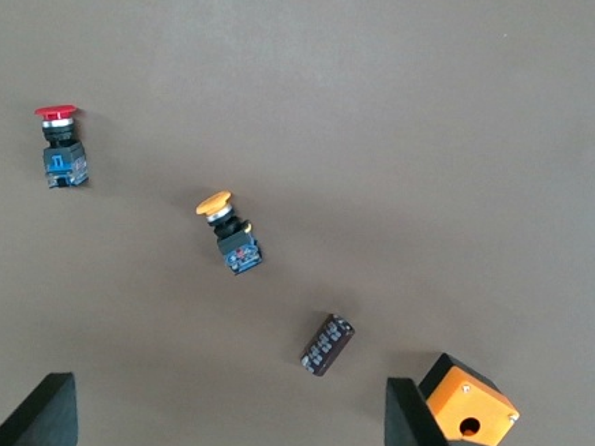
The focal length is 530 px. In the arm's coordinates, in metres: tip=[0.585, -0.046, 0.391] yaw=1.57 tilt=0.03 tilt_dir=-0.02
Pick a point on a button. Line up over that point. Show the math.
Button: pixel (60, 150)
Going straight down, the gripper lands at: (256, 200)
Gap right in the image ≈ -0.188 m
Gap up in the image ≈ 0.058 m
Image right, in the arm's axes = (cos(yaw), sin(yaw)) = (cos(1.57), sin(1.57)) = (0.001, 1.000)
Image up, in the arm's axes = (-sin(yaw), cos(yaw)) = (-1.000, 0.001)
Move = gap right * image right + gap up * image up = -0.188 * (0.001, 1.000) + 0.058 * (-1.000, 0.001) = (-0.058, -0.188) m
Target = tip + move = (0.585, -0.046) + (-0.058, -0.188) = (0.527, -0.234) m
Distance to move = sqrt((-0.058)^2 + (-0.188)^2) = 0.197 m
Lined up to begin with (within 0.02 m)? 0.197 >= 0.02, so no
